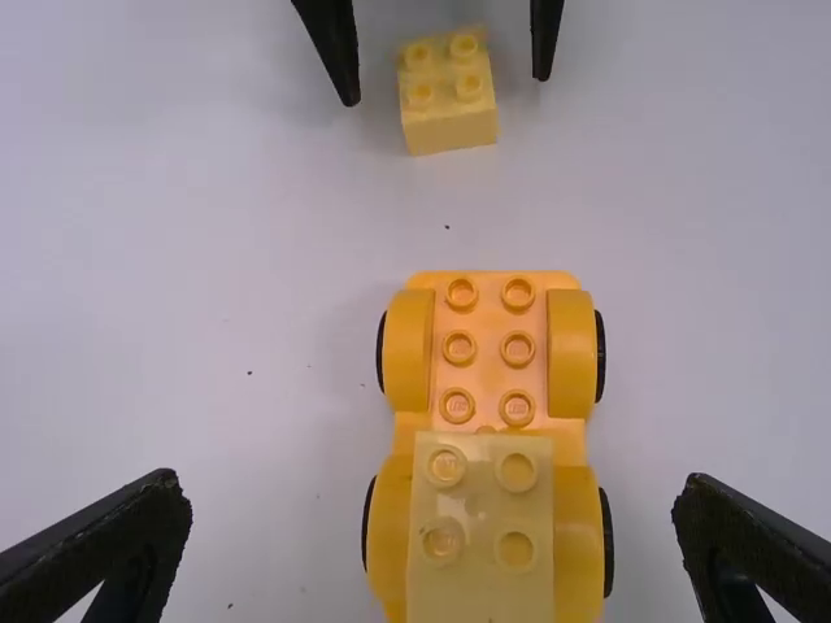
**Question:** From the gripper's perspective, how far above or below its aim is the stacked brick at (479, 565) in mm? Answer in a sentence.
**Answer:** To bring the jaws onto the stacked brick at (479, 565) vertically in the wrist view, the gripper should travel 24 millimeters down.

**Question:** Estimate depth: the stacked brick at (479, 565). Give it in mm. Answer in a sentence.
**Answer:** The distance between the lens and the stacked brick at (479, 565) is 109 millimeters.

